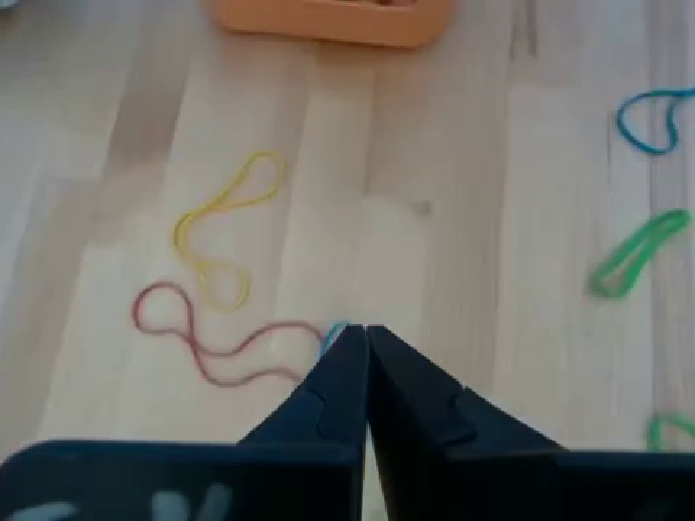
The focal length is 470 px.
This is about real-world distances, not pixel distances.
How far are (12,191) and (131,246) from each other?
0.104 meters

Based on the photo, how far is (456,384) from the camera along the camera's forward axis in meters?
0.075

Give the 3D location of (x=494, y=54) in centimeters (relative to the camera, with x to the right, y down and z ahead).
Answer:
(10.5, -14.8, 34.7)

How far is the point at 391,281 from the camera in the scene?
0.308 metres

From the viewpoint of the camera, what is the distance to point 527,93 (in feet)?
1.117

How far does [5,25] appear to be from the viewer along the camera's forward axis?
35.2cm

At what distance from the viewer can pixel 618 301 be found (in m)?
0.307

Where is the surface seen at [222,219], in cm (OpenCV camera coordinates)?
(-8.7, -2.8, 31.7)

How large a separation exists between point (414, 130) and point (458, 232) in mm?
78

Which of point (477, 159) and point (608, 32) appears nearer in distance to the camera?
point (477, 159)

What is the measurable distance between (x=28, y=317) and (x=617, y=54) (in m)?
0.450

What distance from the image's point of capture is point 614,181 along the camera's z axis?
1.069 feet

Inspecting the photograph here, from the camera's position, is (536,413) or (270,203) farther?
(270,203)

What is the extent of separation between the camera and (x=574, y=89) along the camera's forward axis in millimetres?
341

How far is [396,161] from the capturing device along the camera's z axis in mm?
328

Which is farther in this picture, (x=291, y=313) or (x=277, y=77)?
(x=277, y=77)

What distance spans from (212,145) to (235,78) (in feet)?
0.181
